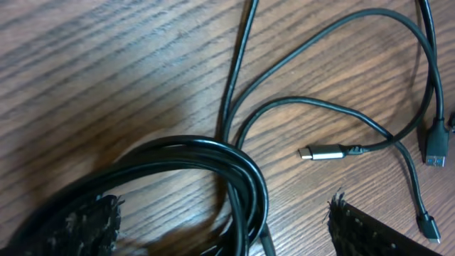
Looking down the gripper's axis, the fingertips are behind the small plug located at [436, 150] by 97 mm.
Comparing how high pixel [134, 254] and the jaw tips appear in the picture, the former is lower.
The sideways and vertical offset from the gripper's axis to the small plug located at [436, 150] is 179 mm right and 31 mm down.
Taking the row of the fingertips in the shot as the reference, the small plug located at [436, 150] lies above it.
